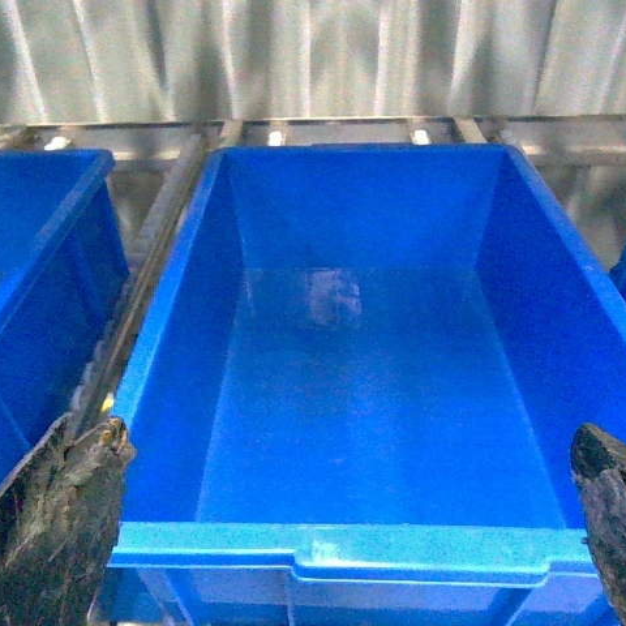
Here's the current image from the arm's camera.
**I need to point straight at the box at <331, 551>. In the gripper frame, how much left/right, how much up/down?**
right by 4mm, down by 143mm

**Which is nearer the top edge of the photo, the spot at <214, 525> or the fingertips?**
the fingertips

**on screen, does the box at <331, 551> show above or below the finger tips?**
below

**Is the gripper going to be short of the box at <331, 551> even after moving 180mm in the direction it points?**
no

